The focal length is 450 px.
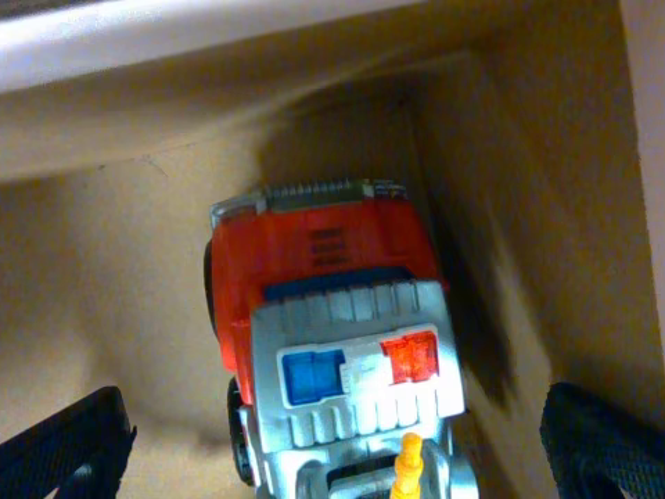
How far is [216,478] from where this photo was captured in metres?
0.16

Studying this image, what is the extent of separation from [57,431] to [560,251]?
3.63 inches

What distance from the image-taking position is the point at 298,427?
0.08 meters

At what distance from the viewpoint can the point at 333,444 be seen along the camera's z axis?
83 mm

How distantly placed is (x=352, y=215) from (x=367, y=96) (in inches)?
1.87

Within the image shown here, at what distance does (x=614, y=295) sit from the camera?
0.07m

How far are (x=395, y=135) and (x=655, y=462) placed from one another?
11.2cm

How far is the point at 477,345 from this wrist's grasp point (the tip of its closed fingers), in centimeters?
5.7

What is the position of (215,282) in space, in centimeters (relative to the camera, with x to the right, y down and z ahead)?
(-2.8, 0.8, 10.7)

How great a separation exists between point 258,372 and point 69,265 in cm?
9.2

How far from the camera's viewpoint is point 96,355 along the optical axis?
0.14 meters

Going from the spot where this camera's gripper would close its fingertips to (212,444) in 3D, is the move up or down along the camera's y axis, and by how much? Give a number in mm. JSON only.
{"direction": "down", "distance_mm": 33}

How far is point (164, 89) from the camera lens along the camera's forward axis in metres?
0.07

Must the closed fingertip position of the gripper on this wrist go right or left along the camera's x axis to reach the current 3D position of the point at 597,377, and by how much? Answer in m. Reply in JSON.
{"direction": "right", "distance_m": 0.047}

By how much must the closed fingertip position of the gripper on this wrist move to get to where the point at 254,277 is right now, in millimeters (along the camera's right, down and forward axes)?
(-18, -28, 3)

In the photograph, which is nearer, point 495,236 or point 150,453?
point 495,236

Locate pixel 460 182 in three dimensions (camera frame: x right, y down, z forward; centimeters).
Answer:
(3.4, -1.8, 11.9)

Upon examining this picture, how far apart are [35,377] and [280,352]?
108 millimetres

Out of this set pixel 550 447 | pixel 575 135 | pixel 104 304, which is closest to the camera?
pixel 575 135

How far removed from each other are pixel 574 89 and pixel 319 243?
5.7 centimetres

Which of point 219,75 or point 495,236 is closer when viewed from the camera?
point 219,75

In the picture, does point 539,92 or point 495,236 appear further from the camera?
point 495,236

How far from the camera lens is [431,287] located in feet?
0.28

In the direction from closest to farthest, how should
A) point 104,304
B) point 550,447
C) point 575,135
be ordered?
point 575,135 < point 550,447 < point 104,304

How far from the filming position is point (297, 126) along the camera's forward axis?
0.14 m

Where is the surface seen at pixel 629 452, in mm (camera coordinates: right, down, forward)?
(46, 32, 68)

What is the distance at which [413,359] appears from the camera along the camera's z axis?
0.268 feet
